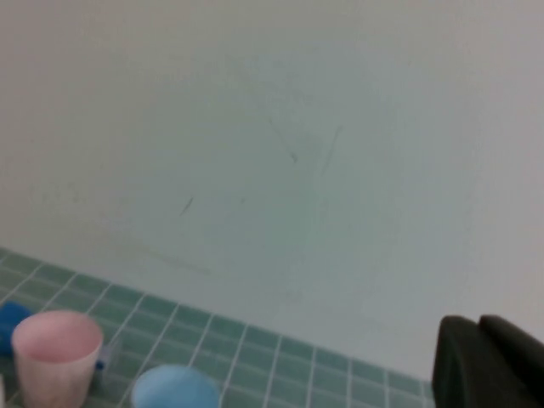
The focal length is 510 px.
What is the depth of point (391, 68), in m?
0.563
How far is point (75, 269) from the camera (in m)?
0.739
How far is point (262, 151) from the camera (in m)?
0.623
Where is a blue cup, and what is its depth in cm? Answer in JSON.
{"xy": [174, 388], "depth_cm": 49.7}
